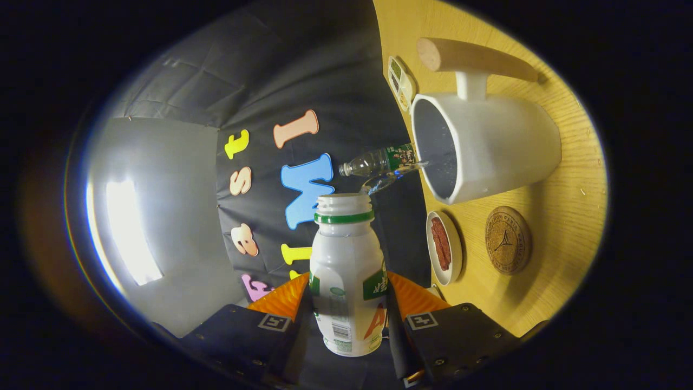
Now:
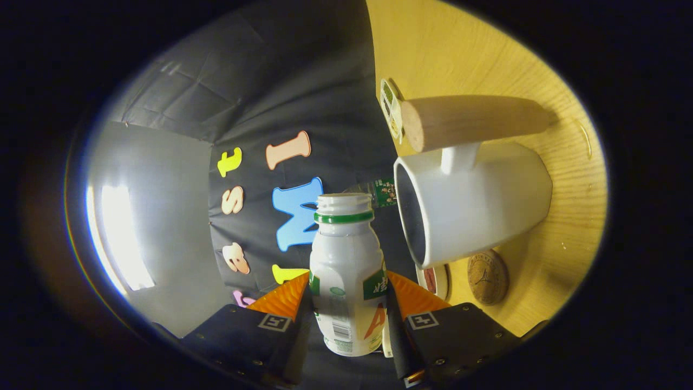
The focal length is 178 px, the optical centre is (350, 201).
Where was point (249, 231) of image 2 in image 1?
[258, 210]
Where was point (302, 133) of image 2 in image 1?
[309, 112]
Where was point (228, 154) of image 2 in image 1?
[235, 136]
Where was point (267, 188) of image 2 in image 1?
[275, 166]
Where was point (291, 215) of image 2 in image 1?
[300, 192]
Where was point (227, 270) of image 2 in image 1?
[236, 253]
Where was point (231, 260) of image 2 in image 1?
[240, 242]
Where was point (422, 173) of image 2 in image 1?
[443, 98]
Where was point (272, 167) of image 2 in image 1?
[279, 145]
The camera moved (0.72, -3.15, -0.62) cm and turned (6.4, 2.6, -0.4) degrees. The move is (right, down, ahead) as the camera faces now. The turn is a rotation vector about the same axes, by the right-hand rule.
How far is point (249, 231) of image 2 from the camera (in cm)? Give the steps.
In image 1: (258, 210)
Lens distortion: too large to triangulate
Depth by eye: about 84.5 cm
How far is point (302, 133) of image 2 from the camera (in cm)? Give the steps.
In image 1: (309, 112)
Lens distortion: too large to triangulate
Depth by eye: about 82.7 cm
